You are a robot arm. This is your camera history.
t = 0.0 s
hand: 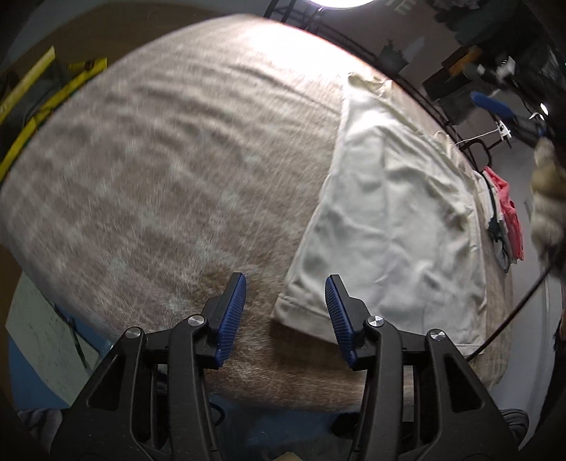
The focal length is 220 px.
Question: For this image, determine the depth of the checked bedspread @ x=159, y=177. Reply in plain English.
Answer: 0.138 meters.

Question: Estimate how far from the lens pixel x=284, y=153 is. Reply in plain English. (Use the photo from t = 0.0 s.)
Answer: It's about 0.184 meters away.

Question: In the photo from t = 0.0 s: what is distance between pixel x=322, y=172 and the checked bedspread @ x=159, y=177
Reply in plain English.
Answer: Best guess: 0.137 meters.

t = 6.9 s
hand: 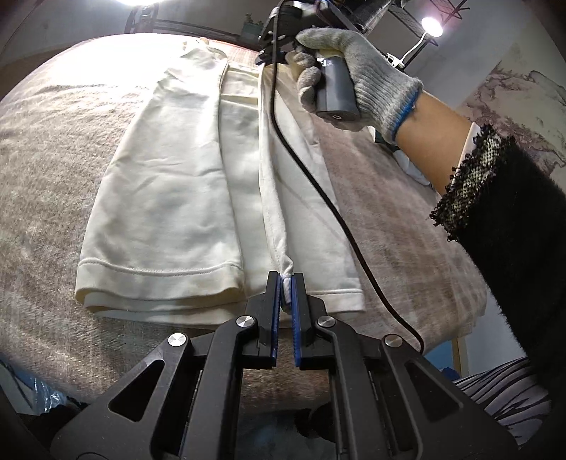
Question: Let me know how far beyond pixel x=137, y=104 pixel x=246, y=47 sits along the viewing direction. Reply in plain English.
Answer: That's about 0.613 meters.

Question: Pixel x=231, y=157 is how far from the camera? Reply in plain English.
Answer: About 0.178 meters.

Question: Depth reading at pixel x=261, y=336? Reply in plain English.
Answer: Close to 0.076 meters.

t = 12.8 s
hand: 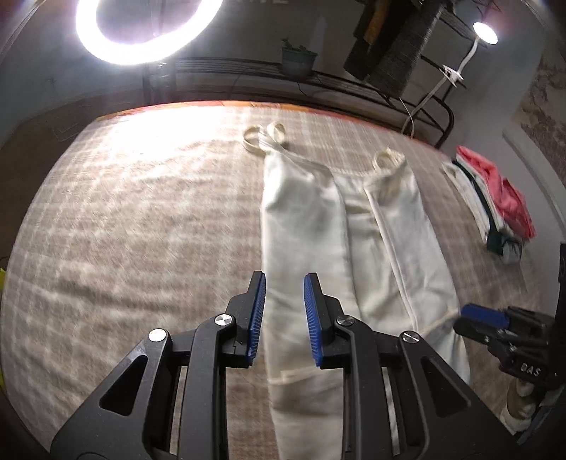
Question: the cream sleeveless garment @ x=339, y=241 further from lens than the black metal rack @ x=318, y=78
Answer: No

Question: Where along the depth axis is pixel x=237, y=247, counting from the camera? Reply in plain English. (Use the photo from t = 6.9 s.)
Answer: Looks like 0.133 meters.

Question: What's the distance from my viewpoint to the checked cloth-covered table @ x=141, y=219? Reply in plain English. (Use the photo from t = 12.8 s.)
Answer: About 0.187 meters from the camera.

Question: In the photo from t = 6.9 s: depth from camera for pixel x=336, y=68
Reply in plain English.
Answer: Approximately 0.158 meters.

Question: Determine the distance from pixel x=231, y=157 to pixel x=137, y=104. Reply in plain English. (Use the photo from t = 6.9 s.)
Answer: That's roughly 0.130 meters.

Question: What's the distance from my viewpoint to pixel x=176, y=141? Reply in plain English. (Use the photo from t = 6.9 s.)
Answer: I'd estimate 0.160 meters.

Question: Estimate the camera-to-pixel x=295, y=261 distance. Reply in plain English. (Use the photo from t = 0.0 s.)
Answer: Approximately 0.142 meters.

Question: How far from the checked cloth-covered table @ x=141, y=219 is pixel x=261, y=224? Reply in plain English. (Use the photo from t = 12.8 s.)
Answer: ~0.125 meters

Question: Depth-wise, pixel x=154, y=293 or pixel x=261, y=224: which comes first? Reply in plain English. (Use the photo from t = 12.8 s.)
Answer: The nearer one is pixel x=154, y=293.

